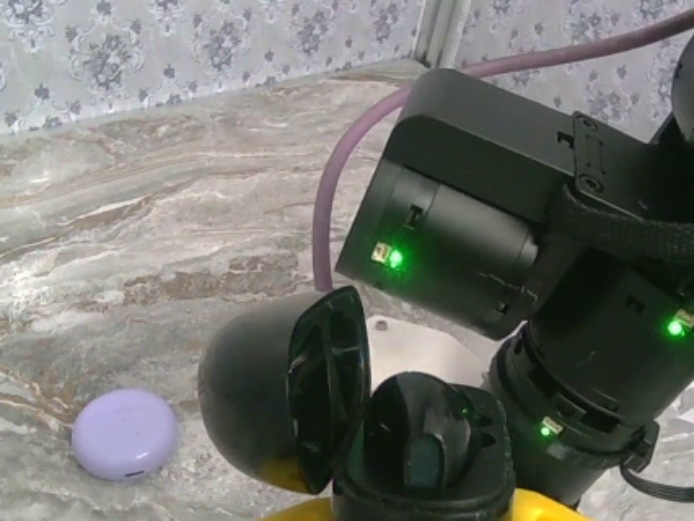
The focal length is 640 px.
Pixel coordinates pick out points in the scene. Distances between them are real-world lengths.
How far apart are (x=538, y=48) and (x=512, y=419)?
2.118 ft

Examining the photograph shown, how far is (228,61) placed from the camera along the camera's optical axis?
26.30 inches

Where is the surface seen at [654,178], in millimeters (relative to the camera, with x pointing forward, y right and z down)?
(182, 91, -24)

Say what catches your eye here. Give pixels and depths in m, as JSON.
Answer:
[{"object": "black charging case", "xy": [439, 476], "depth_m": 0.065}, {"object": "marble table", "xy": [23, 280], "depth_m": 0.415}, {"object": "black earbud", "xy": [422, 430], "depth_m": 0.067}, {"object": "lilac puck", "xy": [124, 433], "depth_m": 0.322}]

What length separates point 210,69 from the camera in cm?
65.9

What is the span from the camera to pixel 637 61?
67.3 cm

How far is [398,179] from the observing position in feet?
0.60

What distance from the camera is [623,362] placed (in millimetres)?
189

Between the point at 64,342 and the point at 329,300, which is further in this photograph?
the point at 64,342

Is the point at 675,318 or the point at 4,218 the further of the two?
the point at 4,218

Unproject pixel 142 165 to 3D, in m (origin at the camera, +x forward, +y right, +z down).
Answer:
(0.532, -0.162, -0.076)

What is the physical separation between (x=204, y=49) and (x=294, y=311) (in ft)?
2.02

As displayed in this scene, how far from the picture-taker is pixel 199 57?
2.106ft

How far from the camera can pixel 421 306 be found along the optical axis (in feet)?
0.66

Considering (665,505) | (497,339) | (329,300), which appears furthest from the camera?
(665,505)

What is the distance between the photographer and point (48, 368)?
367 millimetres

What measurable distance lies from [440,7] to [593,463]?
72.4cm

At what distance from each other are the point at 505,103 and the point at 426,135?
32mm
